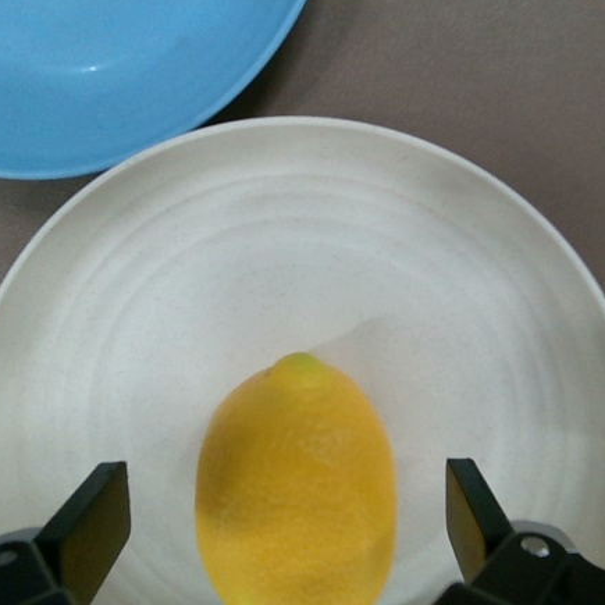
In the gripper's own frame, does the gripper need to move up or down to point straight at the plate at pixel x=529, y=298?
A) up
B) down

A

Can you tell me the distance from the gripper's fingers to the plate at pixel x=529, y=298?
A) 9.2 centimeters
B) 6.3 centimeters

A

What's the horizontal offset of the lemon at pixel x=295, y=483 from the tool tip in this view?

Right: 0.3 centimeters.

